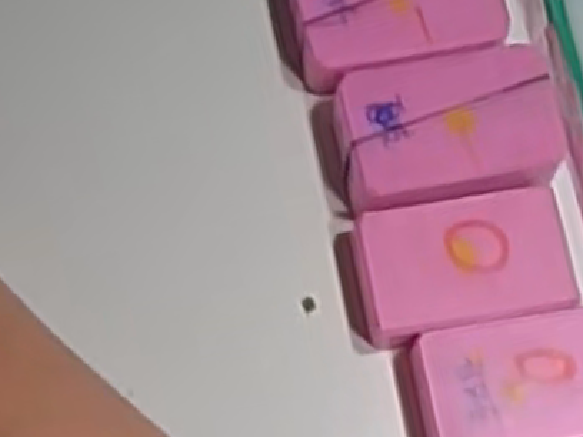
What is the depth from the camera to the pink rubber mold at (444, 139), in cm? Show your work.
Opposite edges: (323, 149), (557, 106)
Physical size parallel to the image plane: about 8.1 cm
Size in the image = sqrt((557 - 323)^2 + (149 - 106)^2) = 238 px
Focal length: about 1120 px
Depth = focal length * physical size / size in the image = 1120 * 8.1 / 238 = 38.1 cm
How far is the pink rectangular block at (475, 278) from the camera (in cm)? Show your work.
Opposite edges: (352, 288), (565, 237)
Physical size parallel to the image plane: about 7.3 cm
Size in the image = sqrt((565 - 352)^2 + (288 - 237)^2) = 219 px
Depth = focal length * physical size / size in the image = 1120 * 7.3 / 219 = 37.3 cm
